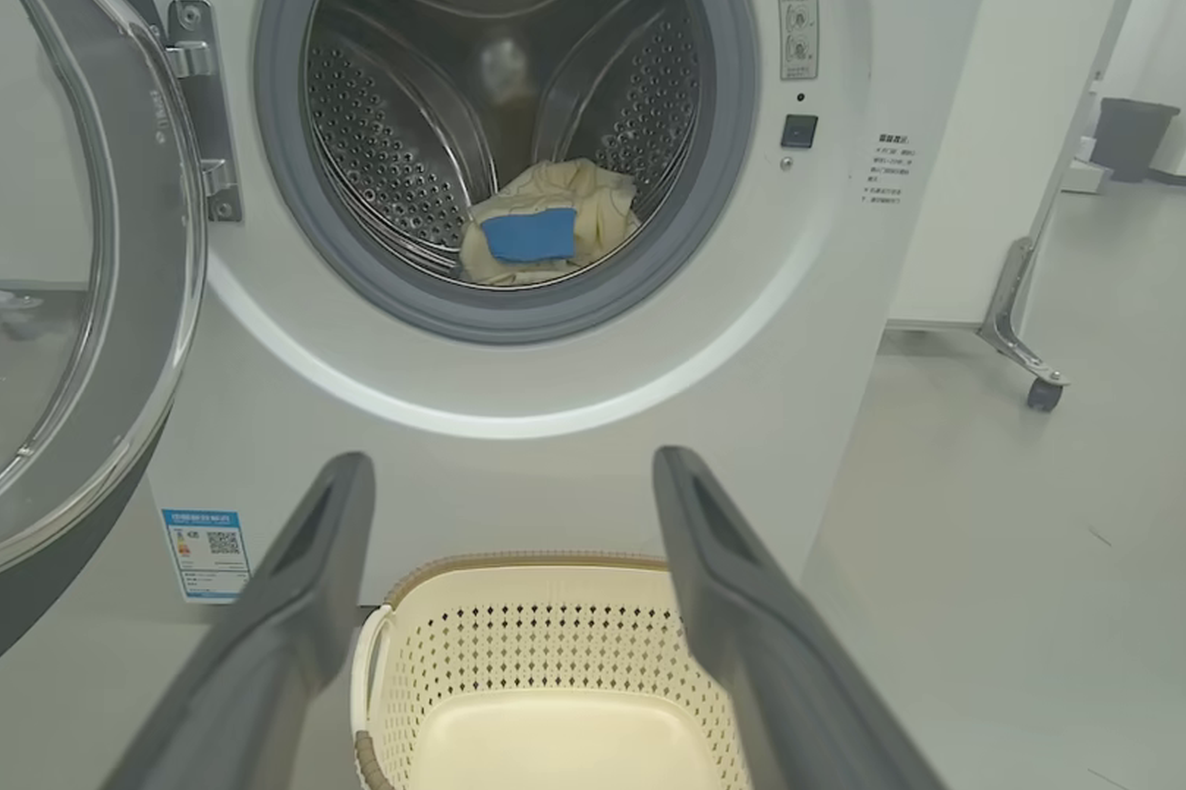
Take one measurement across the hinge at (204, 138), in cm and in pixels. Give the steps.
True size ≈ 13.6 cm
Edges: (183, 0), (218, 222)
Size in the image = √((218 - 183)² + (222 - 0)²) = 225 px
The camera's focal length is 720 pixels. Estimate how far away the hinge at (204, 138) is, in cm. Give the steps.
Depth = focal length × true size / size in the image = 720 × 13.6 / 225 = 43.5 cm
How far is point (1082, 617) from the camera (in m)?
0.726
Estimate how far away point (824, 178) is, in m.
0.480
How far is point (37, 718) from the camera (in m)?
0.567
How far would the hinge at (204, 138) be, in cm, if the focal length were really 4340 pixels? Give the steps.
Depth = focal length × true size / size in the image = 4340 × 13.6 / 225 = 262.3 cm
